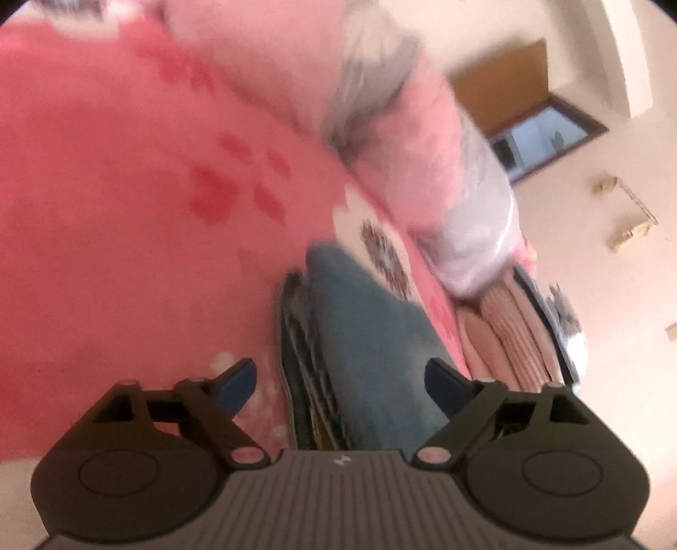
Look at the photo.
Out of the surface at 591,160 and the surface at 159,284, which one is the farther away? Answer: the surface at 591,160
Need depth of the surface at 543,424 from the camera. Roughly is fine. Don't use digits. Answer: six centimetres
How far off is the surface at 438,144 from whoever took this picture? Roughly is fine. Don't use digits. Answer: forty-six centimetres
